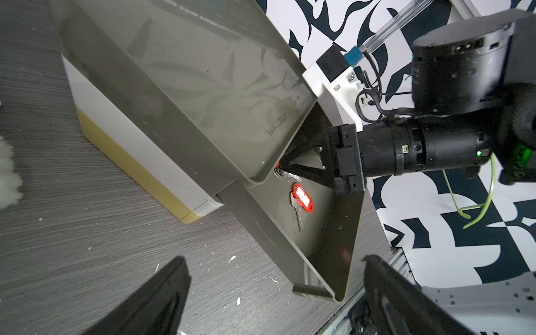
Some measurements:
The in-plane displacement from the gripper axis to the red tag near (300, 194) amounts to 0.039 m right and 0.073 m down.
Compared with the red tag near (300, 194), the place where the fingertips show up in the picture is lower.
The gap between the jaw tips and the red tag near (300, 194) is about 0.178 m.
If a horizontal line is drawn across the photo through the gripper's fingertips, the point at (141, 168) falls above it.
